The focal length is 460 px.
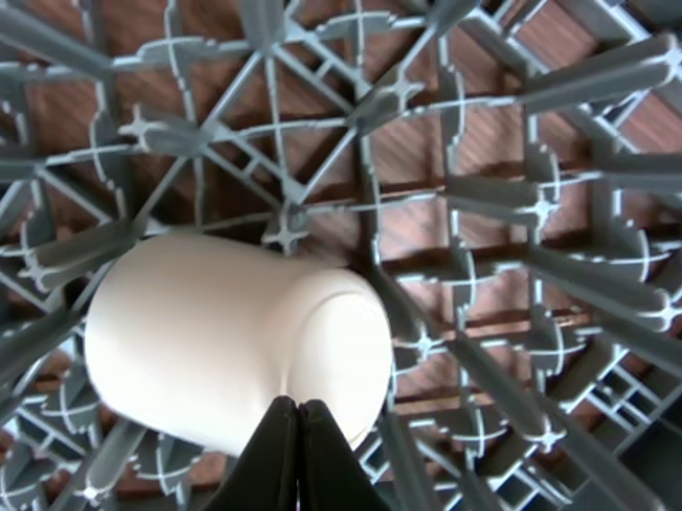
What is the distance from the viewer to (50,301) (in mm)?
200

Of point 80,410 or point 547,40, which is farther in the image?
point 547,40

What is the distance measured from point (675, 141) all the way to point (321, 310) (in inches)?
8.29

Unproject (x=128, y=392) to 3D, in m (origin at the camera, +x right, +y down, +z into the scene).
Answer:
(-0.070, 0.045, 0.145)

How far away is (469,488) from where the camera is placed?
233mm

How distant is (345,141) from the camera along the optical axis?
203 mm

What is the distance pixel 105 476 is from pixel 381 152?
0.563 feet

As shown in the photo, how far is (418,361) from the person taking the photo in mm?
215

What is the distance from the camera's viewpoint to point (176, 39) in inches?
6.76

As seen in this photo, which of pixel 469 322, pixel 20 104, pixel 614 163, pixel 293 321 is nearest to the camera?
pixel 293 321

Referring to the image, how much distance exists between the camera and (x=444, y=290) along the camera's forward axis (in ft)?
0.758

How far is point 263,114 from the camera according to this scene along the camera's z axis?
0.670ft

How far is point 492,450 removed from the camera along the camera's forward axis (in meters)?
0.247

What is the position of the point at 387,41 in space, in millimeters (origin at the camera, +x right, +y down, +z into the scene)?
(20, -94, 204)

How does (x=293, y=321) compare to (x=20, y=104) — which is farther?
(x=20, y=104)

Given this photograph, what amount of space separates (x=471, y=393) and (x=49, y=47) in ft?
0.758

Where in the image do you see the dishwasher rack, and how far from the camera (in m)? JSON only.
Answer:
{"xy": [526, 186], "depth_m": 0.142}

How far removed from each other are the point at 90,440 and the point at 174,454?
0.047 metres

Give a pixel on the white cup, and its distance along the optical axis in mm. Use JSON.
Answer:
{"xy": [229, 348], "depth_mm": 132}
